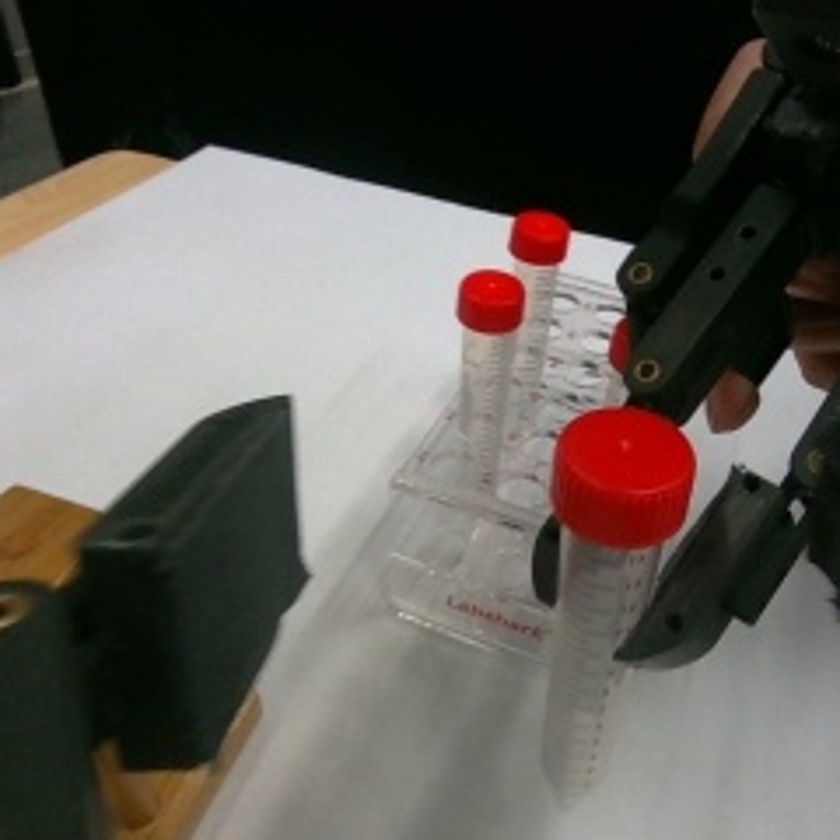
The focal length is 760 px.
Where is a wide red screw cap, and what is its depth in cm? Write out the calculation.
Location: (495, 295)
Edge pixels: (460, 301), (523, 301)
Apparent size = 523 - 460 = 63 px
Real size ~ 1.9 cm
Distance from the camera = focal length * real size / apparent size = 760 * 1.9 / 63 = 22.9 cm
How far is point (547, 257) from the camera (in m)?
0.267
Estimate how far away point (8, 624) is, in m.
0.064
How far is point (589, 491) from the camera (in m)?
0.117
